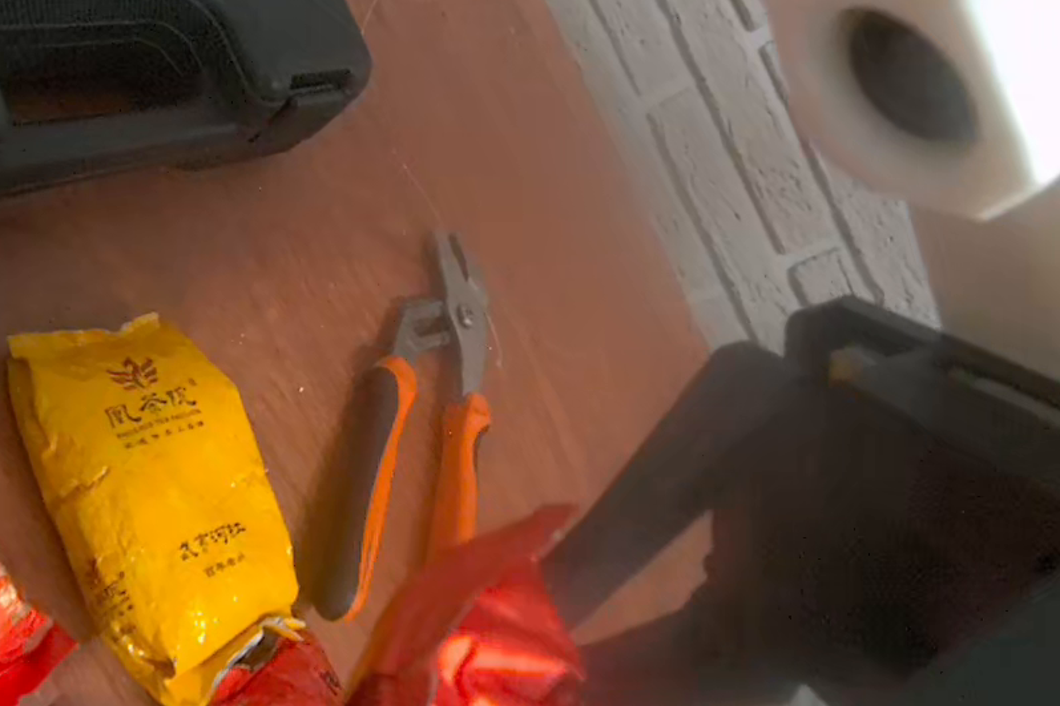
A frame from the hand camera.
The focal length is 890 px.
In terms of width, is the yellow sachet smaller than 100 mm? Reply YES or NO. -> YES.
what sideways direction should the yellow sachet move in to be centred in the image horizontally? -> Right.
